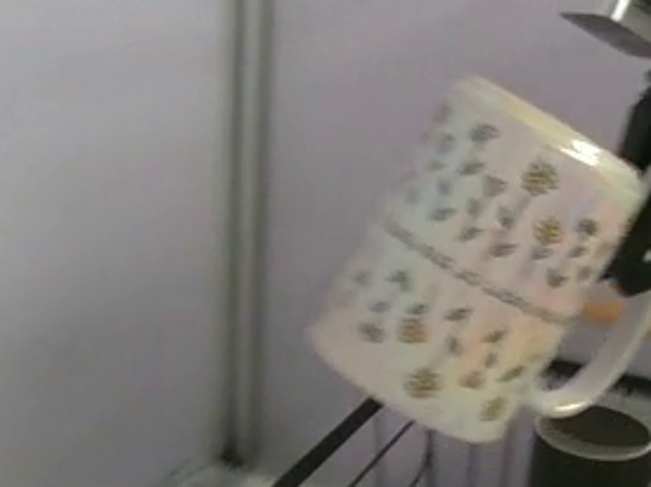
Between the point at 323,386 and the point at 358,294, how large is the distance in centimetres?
48.7

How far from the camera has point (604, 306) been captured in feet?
2.196

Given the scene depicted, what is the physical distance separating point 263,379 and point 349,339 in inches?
20.12

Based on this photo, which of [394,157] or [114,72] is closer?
[114,72]

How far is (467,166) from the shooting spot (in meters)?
0.367

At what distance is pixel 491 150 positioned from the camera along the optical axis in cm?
36.2

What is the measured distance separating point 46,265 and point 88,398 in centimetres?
10.8

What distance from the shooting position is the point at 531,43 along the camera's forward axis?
728 millimetres

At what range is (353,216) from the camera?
816 millimetres

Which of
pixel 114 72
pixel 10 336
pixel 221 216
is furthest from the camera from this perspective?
pixel 221 216

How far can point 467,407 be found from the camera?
0.373 meters

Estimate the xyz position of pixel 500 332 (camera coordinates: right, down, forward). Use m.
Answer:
(0.064, 0.032, 0.367)

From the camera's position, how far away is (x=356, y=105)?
79.5 cm

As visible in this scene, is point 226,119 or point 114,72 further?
point 226,119

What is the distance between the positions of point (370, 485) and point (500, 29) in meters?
0.366

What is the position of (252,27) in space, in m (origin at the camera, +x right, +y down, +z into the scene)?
(-0.048, -0.156, 0.798)

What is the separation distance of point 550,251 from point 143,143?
16.88 inches

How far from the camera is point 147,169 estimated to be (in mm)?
747

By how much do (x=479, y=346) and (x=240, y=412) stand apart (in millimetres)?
544

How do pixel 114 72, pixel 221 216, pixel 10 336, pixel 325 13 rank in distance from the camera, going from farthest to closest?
1. pixel 221 216
2. pixel 325 13
3. pixel 114 72
4. pixel 10 336

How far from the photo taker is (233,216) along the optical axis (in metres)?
0.838

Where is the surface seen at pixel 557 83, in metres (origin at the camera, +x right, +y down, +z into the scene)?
(0.165, -0.113, 0.726)
